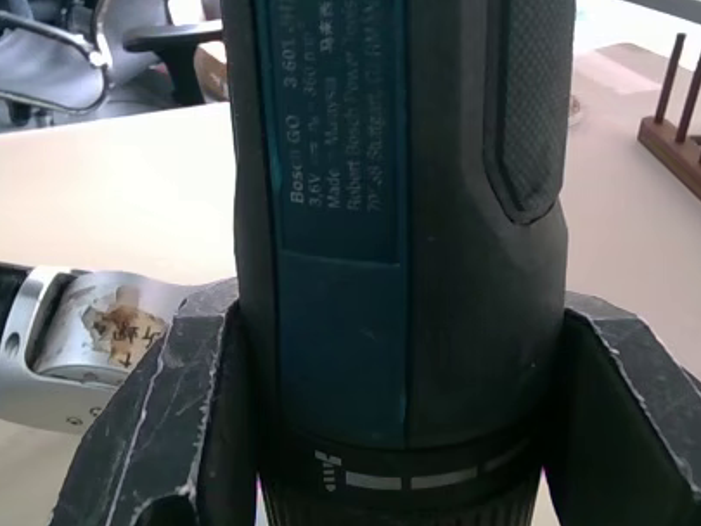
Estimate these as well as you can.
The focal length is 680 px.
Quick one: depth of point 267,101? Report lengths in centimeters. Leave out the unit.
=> 6.4
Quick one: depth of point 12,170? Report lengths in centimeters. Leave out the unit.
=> 54.8
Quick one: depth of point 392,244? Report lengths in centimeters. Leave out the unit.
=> 6.5
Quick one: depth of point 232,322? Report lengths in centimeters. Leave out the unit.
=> 8.0
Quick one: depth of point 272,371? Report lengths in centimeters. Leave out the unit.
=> 7.7
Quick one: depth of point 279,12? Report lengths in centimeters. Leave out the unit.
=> 6.1
